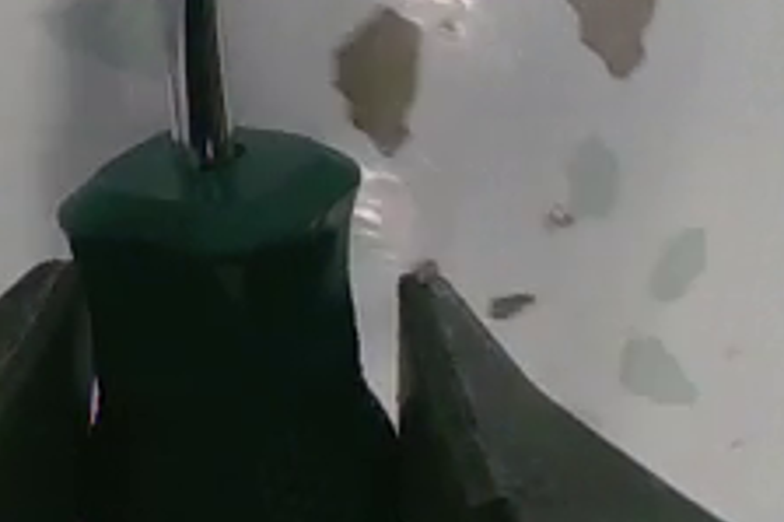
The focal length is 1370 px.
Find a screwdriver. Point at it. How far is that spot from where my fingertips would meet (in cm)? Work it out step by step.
Where the fingertips would meet: pixel (244, 296), depth ~ 14.8 cm
Screwdriver: pixel (239, 471), depth ~ 13.2 cm
Ahead = object depth - fingertip depth = 13.2 - 14.8 = -1.6 cm
Right of the fingertips ~ 0.0 cm
Down from the fingertips ~ 1.4 cm
Distance = sqrt(ahead**2 + right**2 + down**2) = sqrt((-1.6)**2 + 0.0**2 + 1.4**2) = 2.1 cm
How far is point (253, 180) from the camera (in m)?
0.14
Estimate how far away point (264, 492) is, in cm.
13.3
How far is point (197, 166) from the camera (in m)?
0.14
